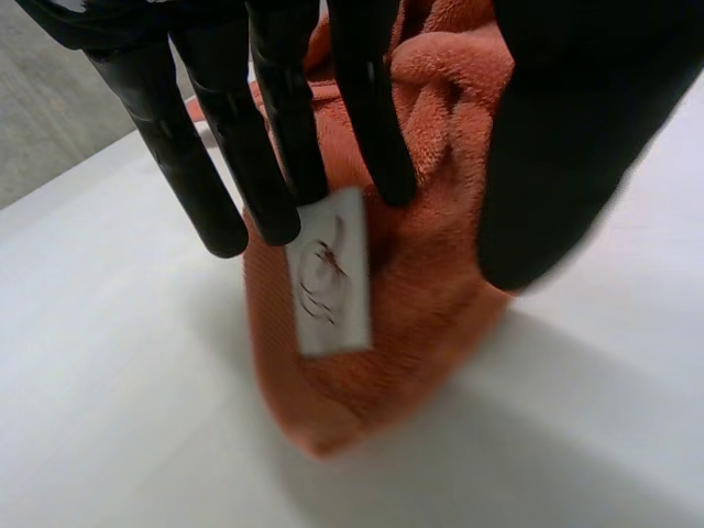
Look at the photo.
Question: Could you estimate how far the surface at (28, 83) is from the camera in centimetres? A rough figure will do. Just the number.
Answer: 50

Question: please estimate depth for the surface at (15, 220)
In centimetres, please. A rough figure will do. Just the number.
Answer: 46

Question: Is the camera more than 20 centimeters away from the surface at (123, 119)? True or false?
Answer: true

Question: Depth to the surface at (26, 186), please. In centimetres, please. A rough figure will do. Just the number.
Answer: 53

